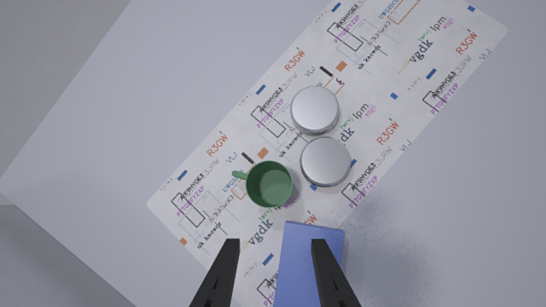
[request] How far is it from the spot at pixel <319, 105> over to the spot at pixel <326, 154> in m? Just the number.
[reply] 0.087
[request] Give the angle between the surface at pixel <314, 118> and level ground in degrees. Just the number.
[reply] 0
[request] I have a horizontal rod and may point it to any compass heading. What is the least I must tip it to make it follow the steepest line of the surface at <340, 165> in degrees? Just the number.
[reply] 0
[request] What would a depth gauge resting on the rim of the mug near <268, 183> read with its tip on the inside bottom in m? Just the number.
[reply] 0.081
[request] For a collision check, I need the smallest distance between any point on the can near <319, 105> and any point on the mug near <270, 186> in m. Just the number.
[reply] 0.076
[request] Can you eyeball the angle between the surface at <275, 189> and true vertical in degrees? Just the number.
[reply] 90
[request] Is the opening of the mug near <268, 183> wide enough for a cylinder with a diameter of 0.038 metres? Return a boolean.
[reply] True
